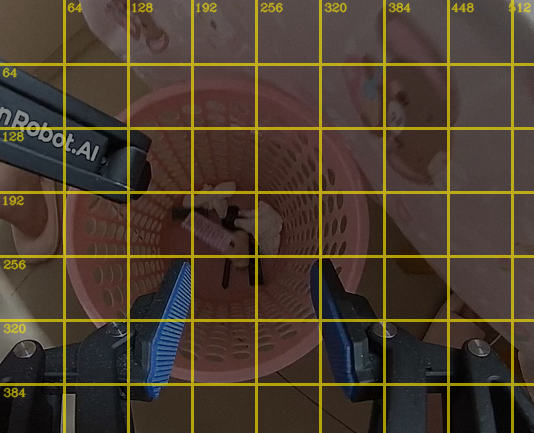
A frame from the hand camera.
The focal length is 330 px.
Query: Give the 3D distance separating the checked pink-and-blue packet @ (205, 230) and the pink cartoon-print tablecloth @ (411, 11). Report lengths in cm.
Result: 36.9 cm
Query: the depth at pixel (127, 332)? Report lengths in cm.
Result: 7.6 cm
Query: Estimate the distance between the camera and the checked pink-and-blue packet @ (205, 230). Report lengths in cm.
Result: 40.9 cm
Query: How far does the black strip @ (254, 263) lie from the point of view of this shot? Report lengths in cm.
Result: 44.2 cm
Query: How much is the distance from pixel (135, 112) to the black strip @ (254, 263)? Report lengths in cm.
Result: 26.5 cm
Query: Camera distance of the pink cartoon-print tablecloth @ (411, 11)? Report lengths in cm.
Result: 6.5 cm
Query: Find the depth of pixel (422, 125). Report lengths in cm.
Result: 10.5 cm
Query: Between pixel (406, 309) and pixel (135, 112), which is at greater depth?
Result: pixel (406, 309)
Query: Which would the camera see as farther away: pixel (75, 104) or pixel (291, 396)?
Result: pixel (291, 396)
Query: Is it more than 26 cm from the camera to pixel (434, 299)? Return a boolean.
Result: true
